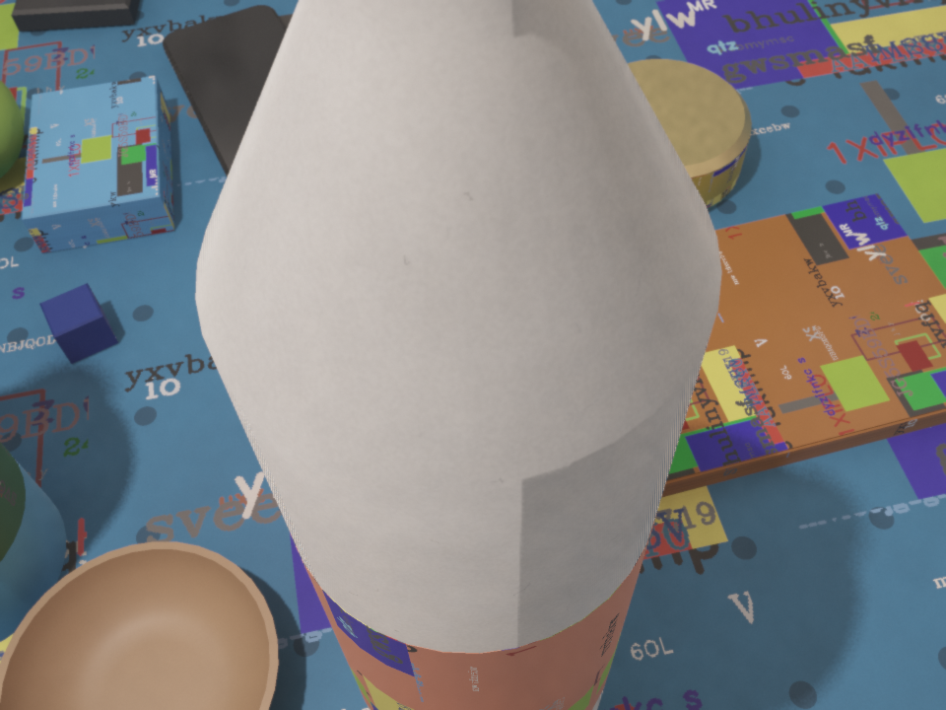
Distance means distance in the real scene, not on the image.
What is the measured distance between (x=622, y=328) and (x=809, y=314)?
0.317 metres

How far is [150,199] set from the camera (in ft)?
1.506

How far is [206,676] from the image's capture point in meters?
0.350

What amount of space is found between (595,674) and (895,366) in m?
0.222

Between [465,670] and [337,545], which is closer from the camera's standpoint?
[337,545]

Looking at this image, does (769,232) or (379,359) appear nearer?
(379,359)

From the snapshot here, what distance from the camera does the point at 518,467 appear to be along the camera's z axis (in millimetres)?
137

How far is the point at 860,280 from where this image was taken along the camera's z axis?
434 mm

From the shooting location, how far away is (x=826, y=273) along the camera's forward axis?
1.433ft

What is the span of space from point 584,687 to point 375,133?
192 millimetres

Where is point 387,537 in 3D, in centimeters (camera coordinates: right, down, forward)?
(-1.4, 3.0, 15.7)

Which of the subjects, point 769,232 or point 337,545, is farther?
point 769,232

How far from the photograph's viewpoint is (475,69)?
11.1cm

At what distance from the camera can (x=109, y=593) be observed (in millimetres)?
359

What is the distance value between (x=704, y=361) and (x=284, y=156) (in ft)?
1.026

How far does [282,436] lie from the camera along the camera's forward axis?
0.143 m

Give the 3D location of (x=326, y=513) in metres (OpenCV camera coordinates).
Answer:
(-0.024, 0.026, 0.160)
